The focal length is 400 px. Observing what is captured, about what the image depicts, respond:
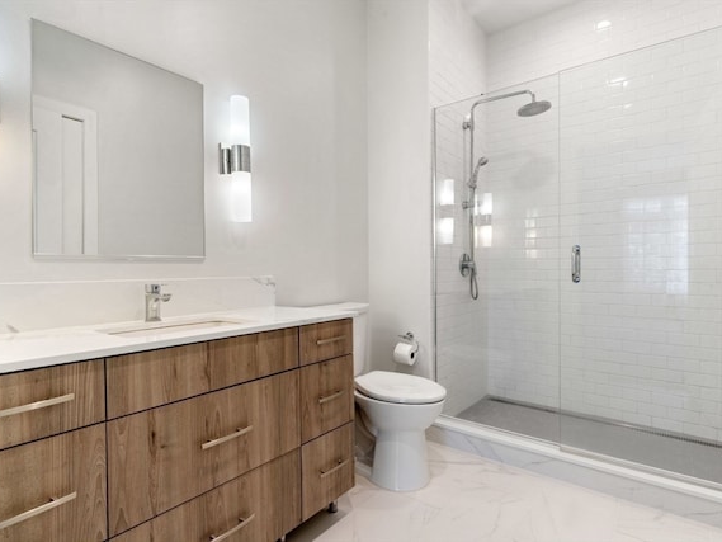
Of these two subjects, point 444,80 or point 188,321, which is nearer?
point 188,321

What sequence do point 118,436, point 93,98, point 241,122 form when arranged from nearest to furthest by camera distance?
point 118,436 → point 93,98 → point 241,122

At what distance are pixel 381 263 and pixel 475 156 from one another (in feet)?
3.15

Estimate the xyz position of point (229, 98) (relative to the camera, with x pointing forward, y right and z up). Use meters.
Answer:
(1.82, -0.59, 0.78)

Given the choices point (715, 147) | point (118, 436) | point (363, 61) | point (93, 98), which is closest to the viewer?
point (118, 436)

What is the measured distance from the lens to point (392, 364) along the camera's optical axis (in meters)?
2.58

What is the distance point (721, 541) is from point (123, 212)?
101 inches

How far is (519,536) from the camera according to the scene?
1534 mm

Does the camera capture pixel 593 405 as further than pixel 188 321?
Yes

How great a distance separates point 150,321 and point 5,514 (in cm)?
70

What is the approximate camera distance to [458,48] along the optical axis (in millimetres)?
2754

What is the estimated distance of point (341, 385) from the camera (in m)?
1.64

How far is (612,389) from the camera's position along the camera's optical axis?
243cm

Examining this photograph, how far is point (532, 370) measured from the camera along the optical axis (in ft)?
8.73

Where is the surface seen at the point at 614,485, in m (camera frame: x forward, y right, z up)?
(1.80, 1.16, -0.98)

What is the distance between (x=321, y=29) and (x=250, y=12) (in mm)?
512

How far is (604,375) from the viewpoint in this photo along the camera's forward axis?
2.45 m

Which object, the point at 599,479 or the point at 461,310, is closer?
the point at 599,479

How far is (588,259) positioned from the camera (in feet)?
7.81

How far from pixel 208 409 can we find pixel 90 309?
1.91ft

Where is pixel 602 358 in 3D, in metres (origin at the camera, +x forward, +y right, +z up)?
(2.47, 1.51, -0.55)

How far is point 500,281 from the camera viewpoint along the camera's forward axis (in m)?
2.69

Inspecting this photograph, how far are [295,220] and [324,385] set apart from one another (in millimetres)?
938
